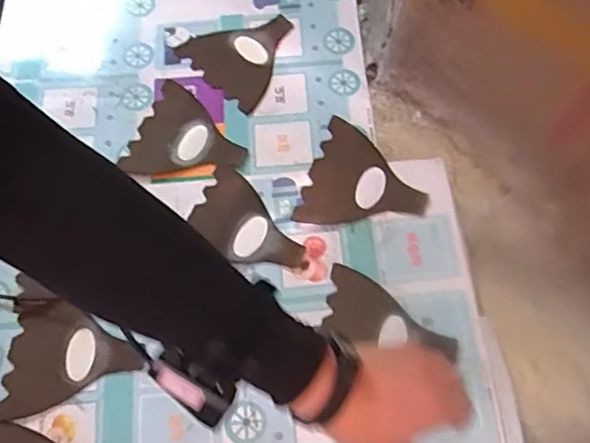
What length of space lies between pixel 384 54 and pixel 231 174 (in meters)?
0.230

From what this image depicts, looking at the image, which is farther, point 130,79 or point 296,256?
point 130,79

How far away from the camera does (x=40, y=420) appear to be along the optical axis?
1.793 ft

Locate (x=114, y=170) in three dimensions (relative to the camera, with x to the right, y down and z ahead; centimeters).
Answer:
(-11.2, -3.2, 35.9)

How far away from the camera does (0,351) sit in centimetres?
57.1

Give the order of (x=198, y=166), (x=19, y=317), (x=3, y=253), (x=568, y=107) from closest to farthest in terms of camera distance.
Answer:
(x=3, y=253) → (x=568, y=107) → (x=19, y=317) → (x=198, y=166)

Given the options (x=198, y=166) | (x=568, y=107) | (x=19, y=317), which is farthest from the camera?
(x=198, y=166)

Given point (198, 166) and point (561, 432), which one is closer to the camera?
point (561, 432)

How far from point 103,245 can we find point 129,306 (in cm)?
4.4

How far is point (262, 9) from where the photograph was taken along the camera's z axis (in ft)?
2.450

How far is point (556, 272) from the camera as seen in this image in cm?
58.7

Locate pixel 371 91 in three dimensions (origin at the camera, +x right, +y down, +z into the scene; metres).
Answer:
(0.093, -0.158, 0.703)

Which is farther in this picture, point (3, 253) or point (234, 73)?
point (234, 73)

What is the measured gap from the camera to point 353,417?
406mm

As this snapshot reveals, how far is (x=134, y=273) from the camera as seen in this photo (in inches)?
14.51

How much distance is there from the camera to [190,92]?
70.0 centimetres

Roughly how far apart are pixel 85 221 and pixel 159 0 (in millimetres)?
497

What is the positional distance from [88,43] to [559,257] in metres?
0.616

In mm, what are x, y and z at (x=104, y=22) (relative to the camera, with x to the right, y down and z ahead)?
(-250, -260, 755)

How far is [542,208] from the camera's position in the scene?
59.8cm

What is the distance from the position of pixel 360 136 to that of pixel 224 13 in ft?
0.842

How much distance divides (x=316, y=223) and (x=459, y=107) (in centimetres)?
20.3

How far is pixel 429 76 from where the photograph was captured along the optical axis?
0.635 metres
